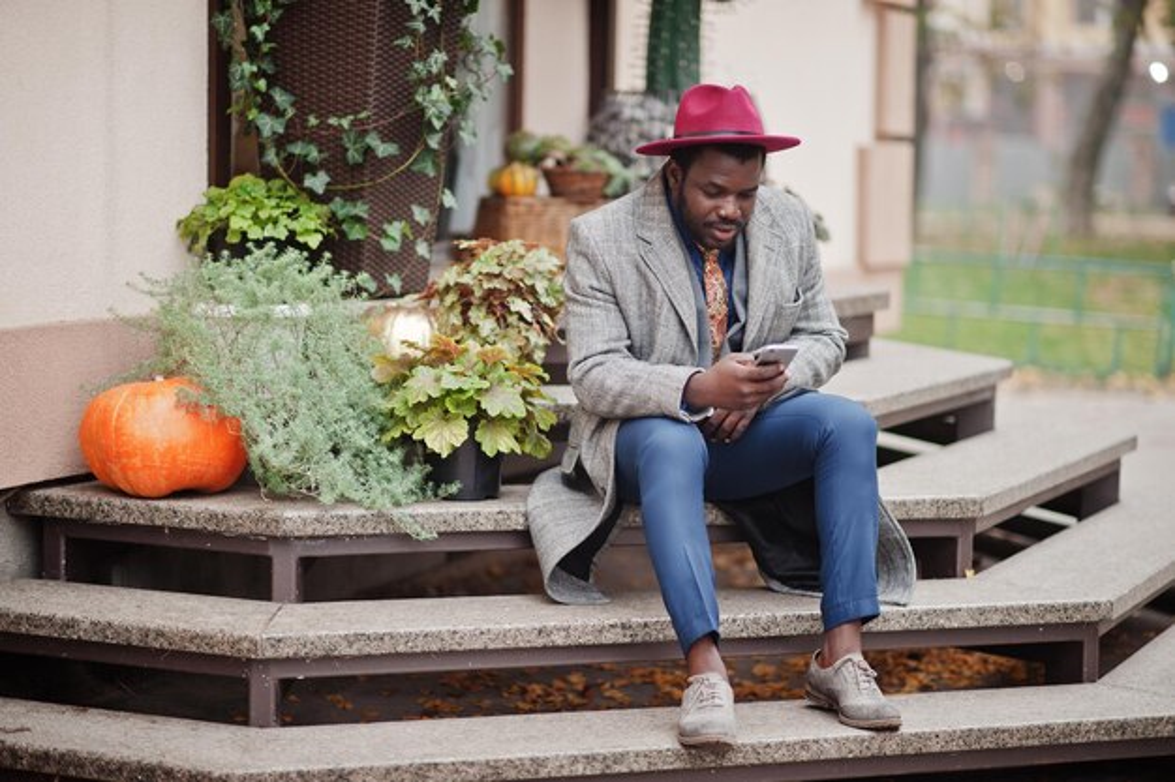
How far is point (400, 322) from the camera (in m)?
5.453
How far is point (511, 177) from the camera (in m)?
7.086
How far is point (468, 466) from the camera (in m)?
5.043
